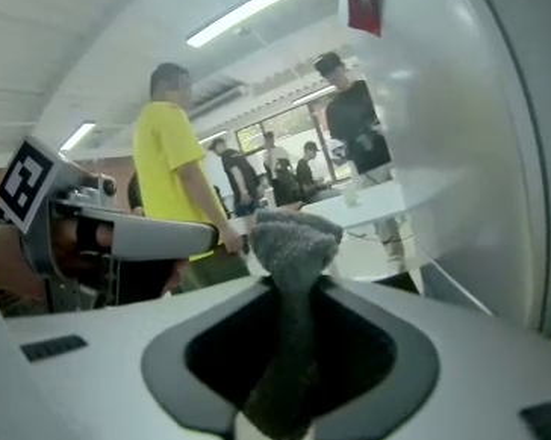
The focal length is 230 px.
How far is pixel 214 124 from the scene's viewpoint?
376.3cm

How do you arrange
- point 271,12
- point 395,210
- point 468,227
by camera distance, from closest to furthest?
point 468,227 < point 395,210 < point 271,12

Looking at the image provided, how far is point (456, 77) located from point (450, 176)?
197 mm

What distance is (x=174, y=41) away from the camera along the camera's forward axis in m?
1.93

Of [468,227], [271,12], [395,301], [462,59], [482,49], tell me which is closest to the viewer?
[395,301]

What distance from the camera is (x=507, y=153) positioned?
19.6 cm

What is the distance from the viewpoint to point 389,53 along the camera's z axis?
369 millimetres

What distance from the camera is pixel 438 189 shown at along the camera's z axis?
43.2 cm

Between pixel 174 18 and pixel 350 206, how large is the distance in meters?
2.37

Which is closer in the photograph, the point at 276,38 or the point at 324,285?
the point at 324,285

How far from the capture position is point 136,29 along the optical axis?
154.1cm

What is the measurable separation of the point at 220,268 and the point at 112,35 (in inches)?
93.75

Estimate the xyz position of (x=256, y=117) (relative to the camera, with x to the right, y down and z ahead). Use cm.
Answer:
(-35.8, -176.7, 368.4)

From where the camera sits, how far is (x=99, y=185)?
0.19 meters

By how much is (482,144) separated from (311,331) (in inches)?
13.27

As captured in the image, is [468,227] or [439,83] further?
[468,227]

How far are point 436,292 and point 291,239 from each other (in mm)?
770

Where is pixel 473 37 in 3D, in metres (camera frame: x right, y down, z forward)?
(0.240, -0.204, 0.155)

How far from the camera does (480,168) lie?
0.26 metres

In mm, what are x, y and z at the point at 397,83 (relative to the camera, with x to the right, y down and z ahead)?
(279, -298, 408)

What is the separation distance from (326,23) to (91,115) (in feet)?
12.42

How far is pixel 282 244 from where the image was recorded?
109 millimetres

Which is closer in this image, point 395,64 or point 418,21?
point 418,21
